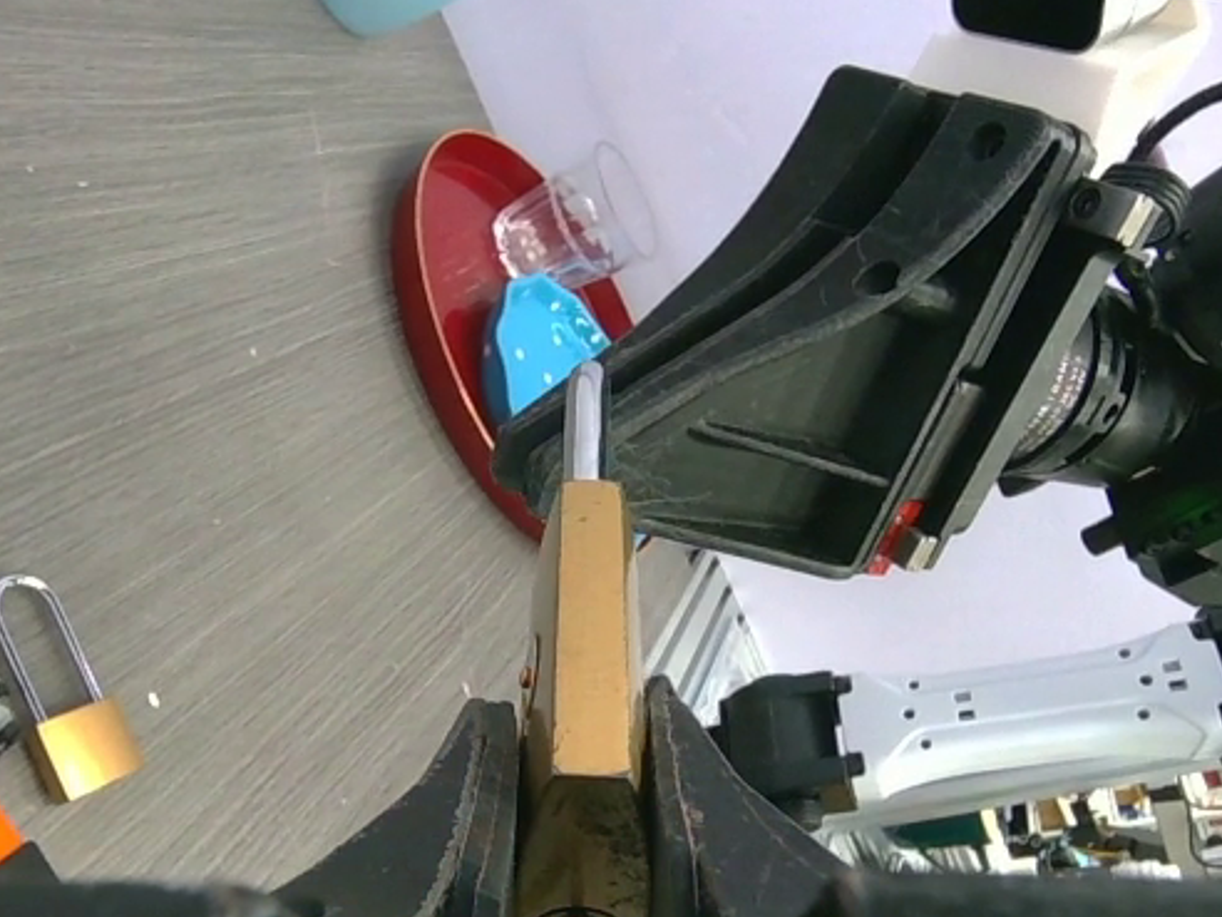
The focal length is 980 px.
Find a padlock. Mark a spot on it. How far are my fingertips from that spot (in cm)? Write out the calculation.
Where the fingertips would meet: at (581, 711), depth ≈ 14.9 cm
Padlock: at (85, 749), depth ≈ 30.5 cm
Ahead = object depth - fingertip depth = 30.5 - 14.9 = 15.6 cm
Right of the fingertips ≈ -16.0 cm
Down from the fingertips ≈ 3.1 cm
Total distance = √(ahead² + right² + down²) = √(15.6² + (-16.0)² + 3.1²) = 22.6 cm
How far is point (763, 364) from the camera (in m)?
0.19
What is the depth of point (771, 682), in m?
0.57
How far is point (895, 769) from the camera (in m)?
0.55
